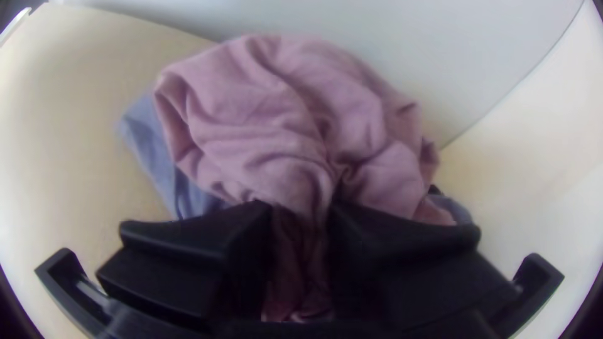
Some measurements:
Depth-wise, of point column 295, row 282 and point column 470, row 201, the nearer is point column 295, row 282.
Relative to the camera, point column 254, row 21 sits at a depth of 40.9 cm.
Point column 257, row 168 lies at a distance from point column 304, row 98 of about 4.5 cm.
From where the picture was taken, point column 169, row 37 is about 23.4 cm away.
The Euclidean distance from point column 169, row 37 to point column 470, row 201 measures 70.4 cm.
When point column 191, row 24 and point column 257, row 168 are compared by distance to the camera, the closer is point column 257, row 168.
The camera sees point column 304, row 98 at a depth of 11.4 cm.
